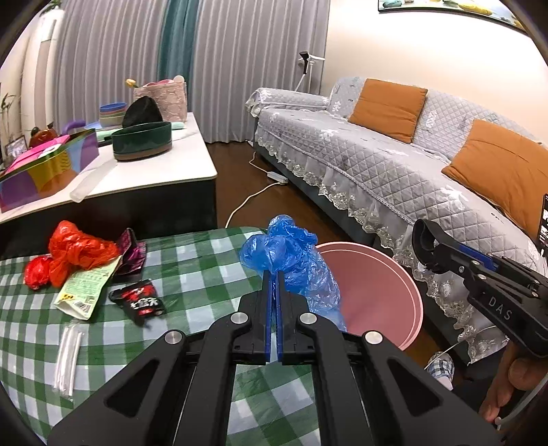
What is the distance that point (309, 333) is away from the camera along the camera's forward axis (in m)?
0.072

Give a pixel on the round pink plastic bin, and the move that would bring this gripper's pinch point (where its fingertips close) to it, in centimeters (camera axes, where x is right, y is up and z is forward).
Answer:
(404,292), offset (25.3, -9.8, 20.7)

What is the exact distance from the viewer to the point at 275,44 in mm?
1582

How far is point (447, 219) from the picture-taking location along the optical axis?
405 millimetres

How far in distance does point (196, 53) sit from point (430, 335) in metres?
2.469

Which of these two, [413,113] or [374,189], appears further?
[413,113]

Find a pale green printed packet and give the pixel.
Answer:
[86,292]

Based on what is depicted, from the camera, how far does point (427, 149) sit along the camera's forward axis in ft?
3.009

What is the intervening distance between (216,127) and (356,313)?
2052 millimetres

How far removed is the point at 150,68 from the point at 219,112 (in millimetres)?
865

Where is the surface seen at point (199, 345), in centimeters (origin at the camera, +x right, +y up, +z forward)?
(-2.9, -4.7, 6.8)

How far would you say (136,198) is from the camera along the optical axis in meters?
0.260

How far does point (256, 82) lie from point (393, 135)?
58.31 inches

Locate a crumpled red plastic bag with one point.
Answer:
(72, 254)

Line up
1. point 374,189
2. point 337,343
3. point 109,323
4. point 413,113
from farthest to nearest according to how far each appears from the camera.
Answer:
point 413,113
point 374,189
point 109,323
point 337,343

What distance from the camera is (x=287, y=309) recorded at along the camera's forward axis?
0.286ft

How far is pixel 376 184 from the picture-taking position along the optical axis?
624mm

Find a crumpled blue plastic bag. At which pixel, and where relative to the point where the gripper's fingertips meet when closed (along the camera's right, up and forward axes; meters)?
(291, 261), offset (0.011, 0.011, 0.003)

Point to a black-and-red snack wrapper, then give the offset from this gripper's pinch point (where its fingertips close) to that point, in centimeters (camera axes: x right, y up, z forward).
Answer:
(140, 298), offset (-15.0, -5.0, 6.2)

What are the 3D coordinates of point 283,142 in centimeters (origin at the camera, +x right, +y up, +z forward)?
(5.4, 48.0, 118.3)

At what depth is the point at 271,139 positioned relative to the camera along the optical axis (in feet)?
4.374

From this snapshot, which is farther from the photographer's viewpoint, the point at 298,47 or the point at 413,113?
the point at 298,47
